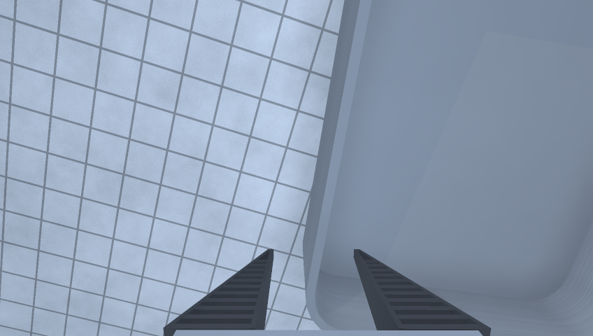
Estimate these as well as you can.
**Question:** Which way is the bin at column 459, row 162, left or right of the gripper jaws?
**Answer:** right

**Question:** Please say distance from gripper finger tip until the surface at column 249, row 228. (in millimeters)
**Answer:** 87

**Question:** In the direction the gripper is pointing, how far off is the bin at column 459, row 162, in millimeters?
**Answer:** 66

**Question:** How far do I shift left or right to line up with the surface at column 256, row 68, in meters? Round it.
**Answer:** left by 0.04

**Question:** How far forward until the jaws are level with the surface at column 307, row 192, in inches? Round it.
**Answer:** 3

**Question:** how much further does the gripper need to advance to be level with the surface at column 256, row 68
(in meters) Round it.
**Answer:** 0.07

